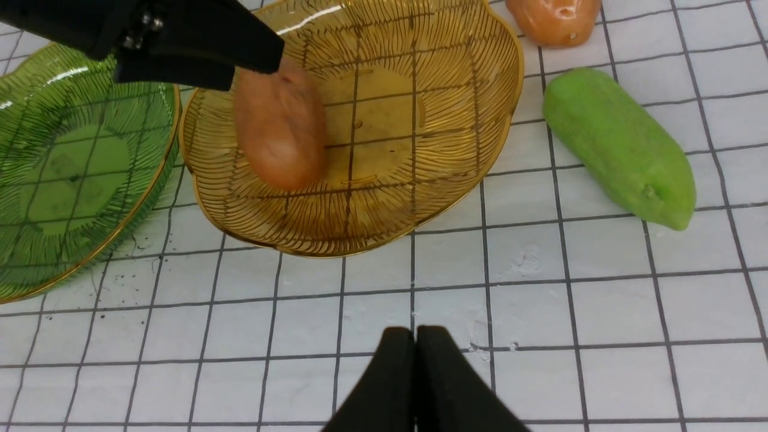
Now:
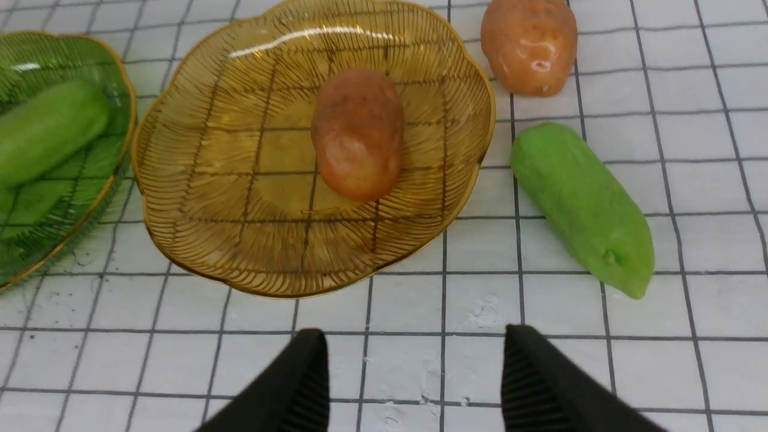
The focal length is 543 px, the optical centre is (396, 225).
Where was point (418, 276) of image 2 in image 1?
[458, 232]
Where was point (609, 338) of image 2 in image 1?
[656, 276]
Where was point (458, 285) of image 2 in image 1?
[498, 238]
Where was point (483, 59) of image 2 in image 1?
[509, 16]
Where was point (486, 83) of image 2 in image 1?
[514, 39]
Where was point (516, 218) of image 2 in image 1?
[552, 168]
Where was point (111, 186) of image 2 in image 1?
[163, 171]
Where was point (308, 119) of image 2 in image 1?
[340, 95]
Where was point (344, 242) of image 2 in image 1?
[384, 207]
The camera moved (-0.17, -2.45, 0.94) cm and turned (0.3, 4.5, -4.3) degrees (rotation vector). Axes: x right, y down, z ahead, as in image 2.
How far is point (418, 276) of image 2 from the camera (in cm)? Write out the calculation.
In image 1: (458, 232)
Lens distortion: small
Without the rotation = (458, 232) rotated by (-0.3, -4.5, 4.3) degrees = (414, 238)
Disparity in y = 238 - 276 = -38 px
Pixels from centre = 238 - 225 = 13 px
Depth = (focal length * move down - pixels from centre * move ahead) / disparity = (543 * (-2.45) - 13 * 0.94) / (-38) = (-1330.35 - 12.22) / (-38) = -1342.57 / (-38) = 35.3 cm
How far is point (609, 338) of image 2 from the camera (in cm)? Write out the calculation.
In image 1: (656, 276)
Lens distortion: small
Without the rotation = (656, 276) rotated by (-0.3, -4.5, 4.3) degrees = (601, 294)
Disparity in y = 294 - 338 = -44 px
Pixels from centre = 294 - 225 = 69 px
Depth = (focal length * move down - pixels from centre * move ahead) / disparity = (543 * (-2.45) - 69 * 0.94) / (-44) = (-1330.35 - 64.86) / (-44) = -1395.21 / (-44) = 31.7 cm
